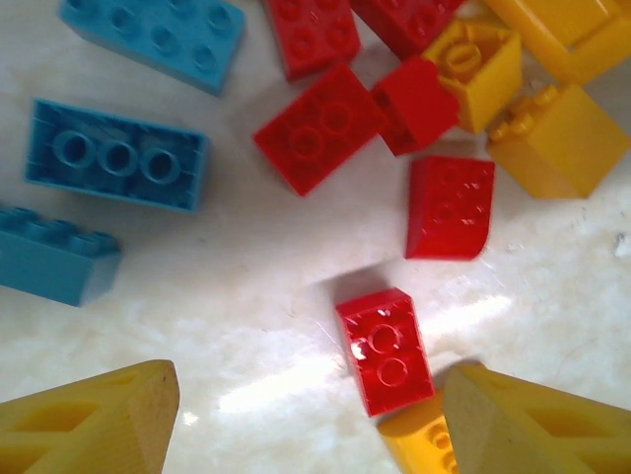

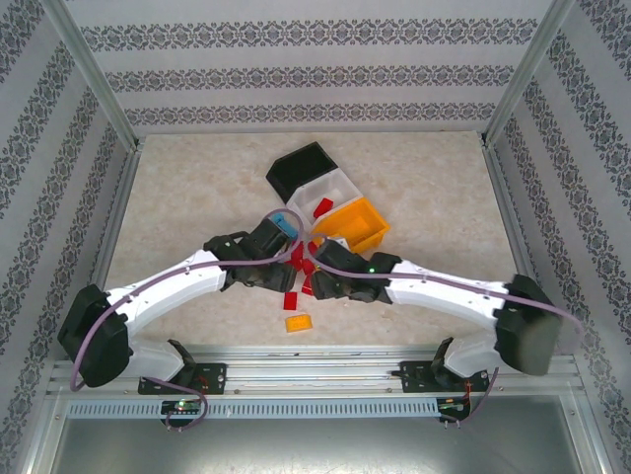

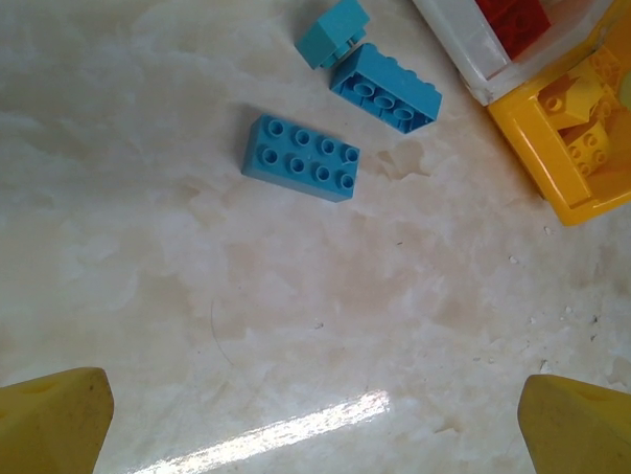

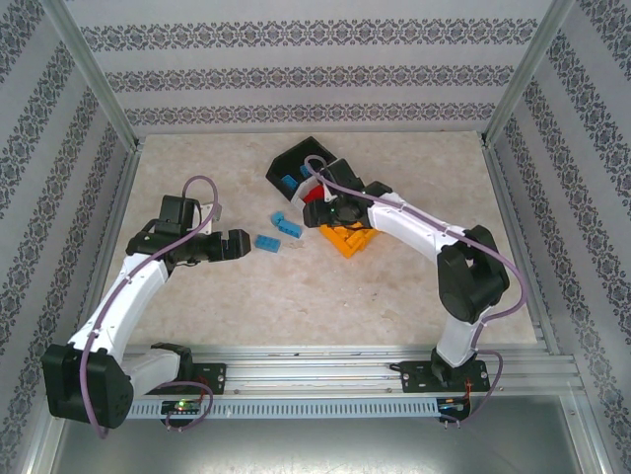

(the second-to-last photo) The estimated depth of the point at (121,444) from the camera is 20.1 centimeters.
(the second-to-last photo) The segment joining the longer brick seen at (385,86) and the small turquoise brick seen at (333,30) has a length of 4.4 centimeters.
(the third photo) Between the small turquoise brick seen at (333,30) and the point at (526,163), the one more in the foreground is the small turquoise brick seen at (333,30).
